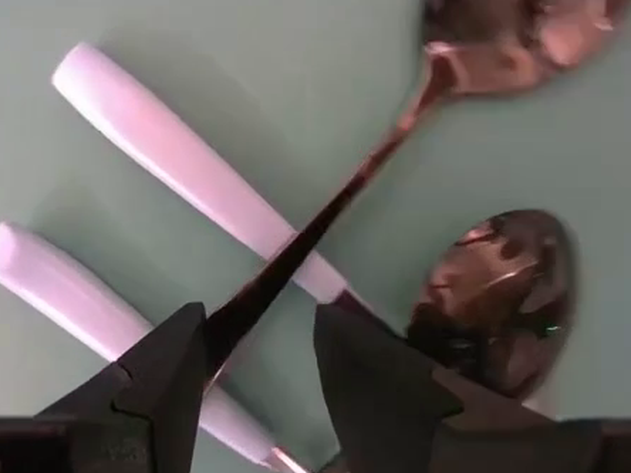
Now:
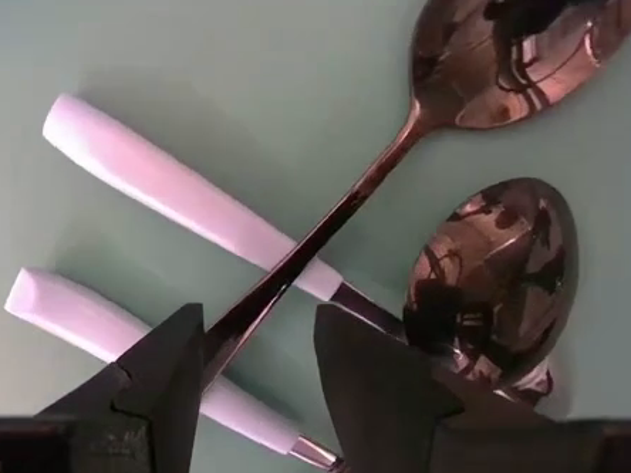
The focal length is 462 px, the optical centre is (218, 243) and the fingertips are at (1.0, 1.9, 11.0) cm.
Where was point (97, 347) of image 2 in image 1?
[71, 322]
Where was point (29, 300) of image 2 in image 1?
[2, 258]
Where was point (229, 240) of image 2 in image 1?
[228, 220]
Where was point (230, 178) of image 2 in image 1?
[235, 152]
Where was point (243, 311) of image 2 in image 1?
[240, 306]
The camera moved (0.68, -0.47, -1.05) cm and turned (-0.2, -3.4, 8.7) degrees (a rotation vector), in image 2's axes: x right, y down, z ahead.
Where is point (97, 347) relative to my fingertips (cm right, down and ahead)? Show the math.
Same point in image 1: (71, 322)
Lens distortion: small
Corrected for the turn = (71, 322) rotated by (0.2, 3.4, -8.7) degrees = (114, 338)
Shift in x = 114 - 97 = 17 px
Pixels from centre = 114 - 218 = -104 px
Depth = (focal length · move right - pixels from centre · move ahead) / shift = (462 · 0.68 - (-104) · (-1.05)) / 17 = (314.16 - 109.2) / 17 = 204.96 / 17 = 12.1 cm
Right of the camera = (x - centre x) · depth / focal length = (97 - 218) · 12.1 / 462 = -3.2 cm
Down from the camera = (y - centre y) · depth / focal length = (347 - 243) · 12.1 / 462 = 2.7 cm
Offset = (right, down, depth) - fingertips = (-3.2, 2.7, 12.1) - (1.0, 1.9, 11.0) = (-4.2, 0.8, 1.1) cm
Between the fingers? maybe
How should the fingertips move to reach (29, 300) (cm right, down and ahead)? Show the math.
Same point in image 1: (2, 258)
Lens distortion: small
Corrected for the turn = (2, 258) rotated by (0.2, 3.4, -8.7) degrees = (39, 286)
Shift in y = 286 - 300 = -14 px
Pixels from centre = 286 - 243 = 43 px
Depth = (focal length · move down - pixels from centre · move ahead) / shift = (462 · (-0.47) - 43 · (-1.05)) / (-14) = (-217.14 - (-45.15)) / (-14) = -171.99 / (-14) = 12.3 cm
Right of the camera = (x - centre x) · depth / focal length = (29 - 218) · 12.3 / 462 = -5.0 cm
Down from the camera = (y - centre y) · depth / focal length = (300 - 243) · 12.3 / 462 = 1.5 cm
Offset = (right, down, depth) - fingertips = (-5.0, 1.5, 12.3) - (1.0, 1.9, 11.0) = (-6.0, -0.4, 1.3) cm
Between the fingers? no
